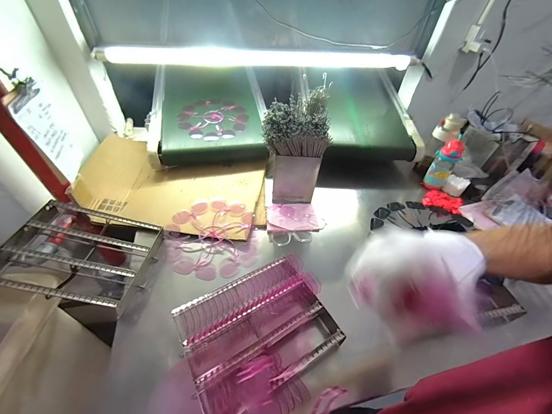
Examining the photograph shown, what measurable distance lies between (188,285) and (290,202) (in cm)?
44.5

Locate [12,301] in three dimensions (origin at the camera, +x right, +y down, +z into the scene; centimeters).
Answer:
(-63.1, 22.6, 58.4)

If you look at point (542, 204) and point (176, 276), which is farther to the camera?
point (542, 204)

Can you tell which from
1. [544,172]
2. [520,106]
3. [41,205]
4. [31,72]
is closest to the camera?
[41,205]

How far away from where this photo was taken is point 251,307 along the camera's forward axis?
0.556 meters

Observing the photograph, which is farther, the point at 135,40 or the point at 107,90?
the point at 135,40

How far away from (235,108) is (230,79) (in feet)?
0.498

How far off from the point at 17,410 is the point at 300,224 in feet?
2.567

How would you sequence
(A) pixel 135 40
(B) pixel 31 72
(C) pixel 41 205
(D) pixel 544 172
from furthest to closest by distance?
(A) pixel 135 40 → (D) pixel 544 172 → (B) pixel 31 72 → (C) pixel 41 205

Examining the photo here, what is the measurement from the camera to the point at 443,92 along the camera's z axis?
1.091 metres

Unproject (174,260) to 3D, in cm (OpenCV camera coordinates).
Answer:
(-28.8, 15.2, 69.5)

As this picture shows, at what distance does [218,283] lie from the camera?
0.655 meters

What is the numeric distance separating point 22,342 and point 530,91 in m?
1.583

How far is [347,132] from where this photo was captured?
994 mm

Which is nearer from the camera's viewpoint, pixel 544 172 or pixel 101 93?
pixel 101 93

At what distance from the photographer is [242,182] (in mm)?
921

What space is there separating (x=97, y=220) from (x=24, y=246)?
0.171 metres

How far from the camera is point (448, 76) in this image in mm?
1033

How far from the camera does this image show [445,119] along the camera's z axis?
0.925 metres

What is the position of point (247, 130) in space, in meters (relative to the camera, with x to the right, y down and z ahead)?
(-0.119, -0.319, 1.015)

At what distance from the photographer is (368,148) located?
1.002 m

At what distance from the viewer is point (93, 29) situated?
816mm

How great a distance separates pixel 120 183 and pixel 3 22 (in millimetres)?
540
